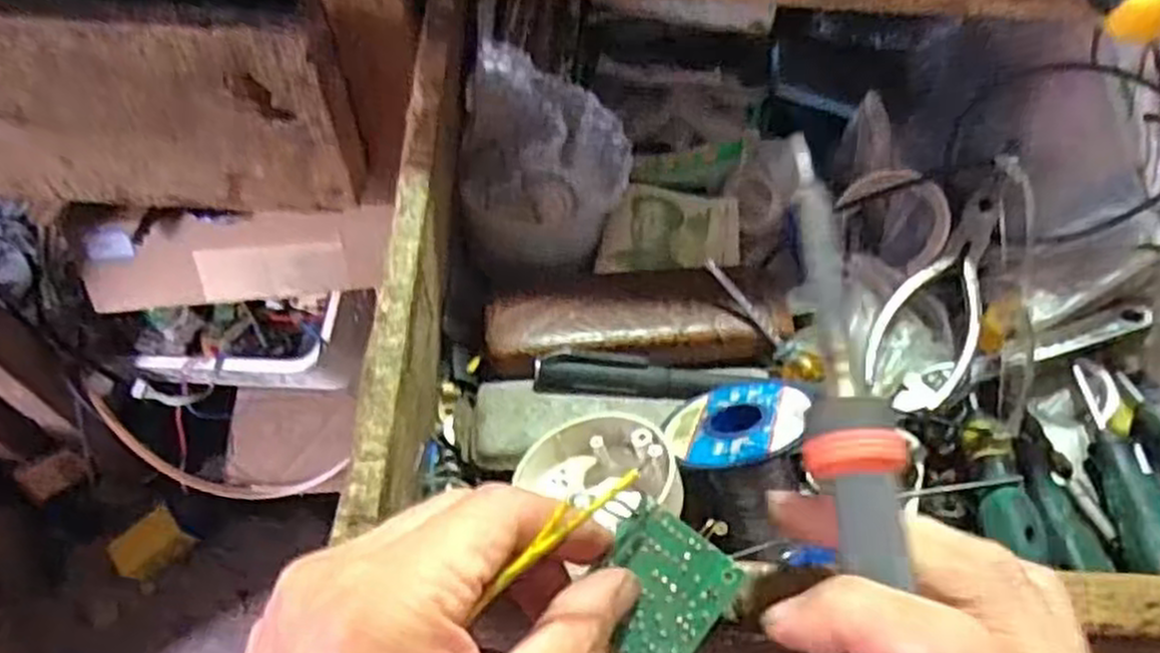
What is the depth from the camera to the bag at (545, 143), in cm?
40.6
